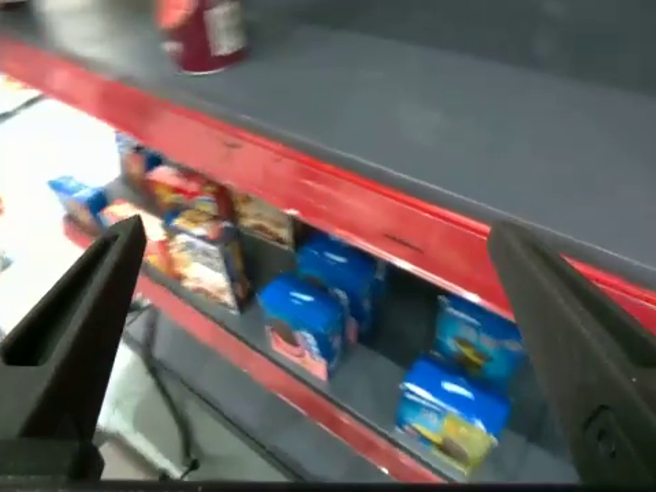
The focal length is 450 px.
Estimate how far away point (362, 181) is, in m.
0.255
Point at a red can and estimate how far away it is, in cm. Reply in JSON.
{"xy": [200, 22], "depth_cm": 31.8}
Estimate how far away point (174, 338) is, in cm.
114.1
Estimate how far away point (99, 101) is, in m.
0.371
